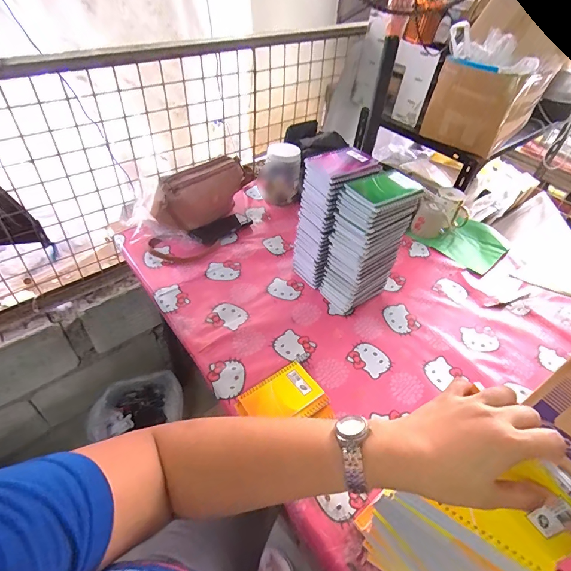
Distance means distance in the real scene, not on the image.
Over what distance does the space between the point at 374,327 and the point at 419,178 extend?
773 mm

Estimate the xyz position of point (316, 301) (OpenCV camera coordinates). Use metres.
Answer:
(0.072, 0.037, 0.845)

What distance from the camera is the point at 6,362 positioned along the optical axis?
3.053 ft

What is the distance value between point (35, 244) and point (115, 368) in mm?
486

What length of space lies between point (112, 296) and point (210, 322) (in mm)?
464

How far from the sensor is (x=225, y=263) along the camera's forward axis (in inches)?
35.42

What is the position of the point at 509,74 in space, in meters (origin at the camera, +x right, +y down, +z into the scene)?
(0.564, -0.530, 0.911)

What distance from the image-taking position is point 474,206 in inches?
49.47

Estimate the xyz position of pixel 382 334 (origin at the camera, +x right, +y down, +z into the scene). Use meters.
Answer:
(0.209, 0.106, 0.780)

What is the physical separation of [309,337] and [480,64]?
32.33 inches

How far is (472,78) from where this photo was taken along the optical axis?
953 millimetres

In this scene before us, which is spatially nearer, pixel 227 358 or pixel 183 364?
pixel 227 358

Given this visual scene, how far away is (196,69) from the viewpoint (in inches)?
35.83

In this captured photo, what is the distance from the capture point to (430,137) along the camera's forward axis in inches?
43.28

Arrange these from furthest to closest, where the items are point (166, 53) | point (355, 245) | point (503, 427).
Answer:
point (166, 53) > point (355, 245) > point (503, 427)

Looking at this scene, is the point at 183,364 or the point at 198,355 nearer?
the point at 198,355

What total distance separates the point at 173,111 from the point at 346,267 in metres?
0.636

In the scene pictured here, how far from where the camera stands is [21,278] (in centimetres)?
92.0

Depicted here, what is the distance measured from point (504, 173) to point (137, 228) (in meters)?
1.459

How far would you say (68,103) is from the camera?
77.5 centimetres

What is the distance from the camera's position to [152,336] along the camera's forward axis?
4.096 feet

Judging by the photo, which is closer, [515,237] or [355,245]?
[355,245]

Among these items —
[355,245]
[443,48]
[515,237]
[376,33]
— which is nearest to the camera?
[355,245]
